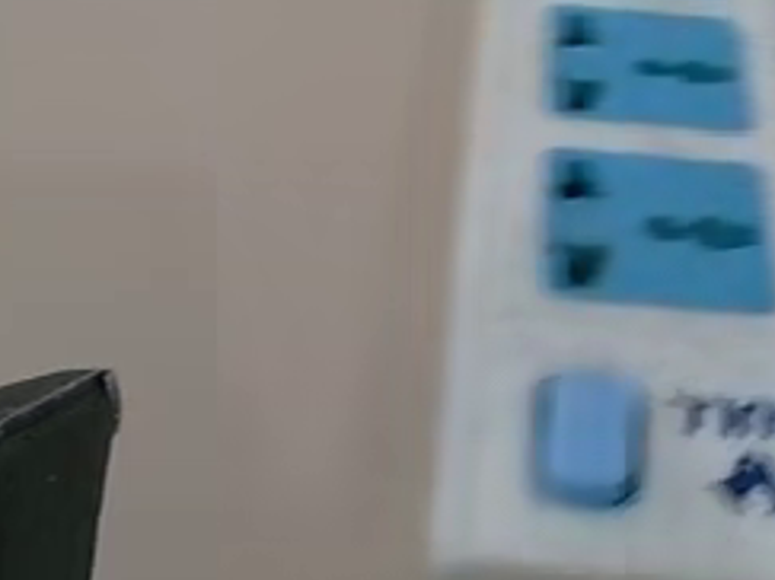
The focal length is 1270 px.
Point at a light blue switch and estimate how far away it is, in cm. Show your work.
Location: (588, 412)
Endpoints: (534, 439), (642, 439)
Size in pixels = 642 - 534 = 108 px
Real size ≈ 1.3 cm
Distance = focal length * real size / size in pixels = 1270 * 1.3 / 108 = 15.3 cm
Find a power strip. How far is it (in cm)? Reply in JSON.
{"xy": [671, 511], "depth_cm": 15.1}
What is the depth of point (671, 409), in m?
0.161
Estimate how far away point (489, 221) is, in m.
0.184
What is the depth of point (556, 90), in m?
0.207
